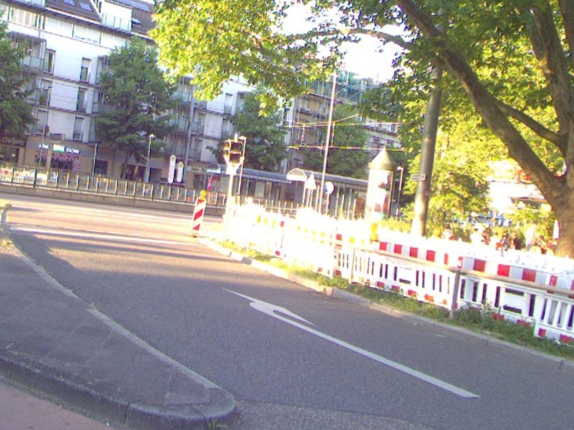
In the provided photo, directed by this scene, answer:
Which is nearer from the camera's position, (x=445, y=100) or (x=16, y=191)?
(x=445, y=100)

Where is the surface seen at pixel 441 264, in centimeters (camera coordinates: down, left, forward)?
(78, -248, 1156)

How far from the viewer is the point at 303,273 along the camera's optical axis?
14.4m

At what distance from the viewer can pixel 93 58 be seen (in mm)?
59927

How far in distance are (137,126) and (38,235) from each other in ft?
145

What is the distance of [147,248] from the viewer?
15025mm

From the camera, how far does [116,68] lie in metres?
56.8

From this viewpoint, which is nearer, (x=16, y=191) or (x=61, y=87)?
(x=16, y=191)

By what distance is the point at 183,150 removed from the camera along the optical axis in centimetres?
6714

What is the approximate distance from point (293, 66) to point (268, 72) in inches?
38.7

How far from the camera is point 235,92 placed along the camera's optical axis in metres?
73.6

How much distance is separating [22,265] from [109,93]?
4952 cm

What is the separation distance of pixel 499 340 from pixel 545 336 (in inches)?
29.4

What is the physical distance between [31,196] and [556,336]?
1014 inches

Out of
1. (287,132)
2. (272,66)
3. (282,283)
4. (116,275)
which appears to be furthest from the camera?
(287,132)

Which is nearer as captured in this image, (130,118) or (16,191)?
(16,191)

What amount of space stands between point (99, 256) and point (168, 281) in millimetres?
2392

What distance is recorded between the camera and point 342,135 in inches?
3036

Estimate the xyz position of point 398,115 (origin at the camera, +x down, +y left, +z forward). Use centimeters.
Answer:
(-295, -330, 2086)

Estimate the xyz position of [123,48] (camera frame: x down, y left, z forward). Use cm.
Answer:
(-1501, 1516, 5853)

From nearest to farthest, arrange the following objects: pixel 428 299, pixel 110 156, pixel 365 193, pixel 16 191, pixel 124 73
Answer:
pixel 428 299 → pixel 16 191 → pixel 365 193 → pixel 124 73 → pixel 110 156

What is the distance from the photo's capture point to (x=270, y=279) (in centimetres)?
1303

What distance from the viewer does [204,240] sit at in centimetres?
1965
